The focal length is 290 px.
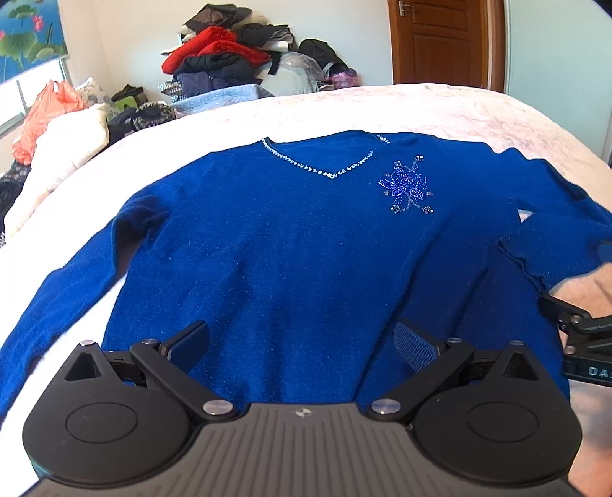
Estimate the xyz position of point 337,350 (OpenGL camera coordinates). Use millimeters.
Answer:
(22, -60, -174)

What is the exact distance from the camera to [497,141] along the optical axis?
0.371 m

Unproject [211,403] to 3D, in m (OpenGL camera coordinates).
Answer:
(-0.023, -0.037, -0.062)

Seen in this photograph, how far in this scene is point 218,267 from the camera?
243 mm

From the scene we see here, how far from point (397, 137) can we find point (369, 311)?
1.003ft

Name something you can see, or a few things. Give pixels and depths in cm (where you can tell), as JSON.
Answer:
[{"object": "bed", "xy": [440, 111], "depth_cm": 48.5}, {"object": "brown door", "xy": [440, 42], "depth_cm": 167.2}, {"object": "orange bag", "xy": [50, 111]}, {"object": "royal-blue V-neck sweater", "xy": [291, 245], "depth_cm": 25.3}]

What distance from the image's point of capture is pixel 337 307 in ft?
0.649

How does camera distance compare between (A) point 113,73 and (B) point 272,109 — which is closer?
(B) point 272,109

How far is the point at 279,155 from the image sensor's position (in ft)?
1.274

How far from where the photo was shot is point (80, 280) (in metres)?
0.262

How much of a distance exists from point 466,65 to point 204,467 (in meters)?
2.779

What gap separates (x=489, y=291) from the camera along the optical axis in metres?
0.181

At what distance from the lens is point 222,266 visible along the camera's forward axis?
242 millimetres

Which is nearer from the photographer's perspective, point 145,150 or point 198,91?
point 145,150

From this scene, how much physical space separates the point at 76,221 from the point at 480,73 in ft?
9.327

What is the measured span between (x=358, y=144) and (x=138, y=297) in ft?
1.120

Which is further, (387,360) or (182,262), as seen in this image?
(182,262)

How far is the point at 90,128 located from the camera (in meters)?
0.608
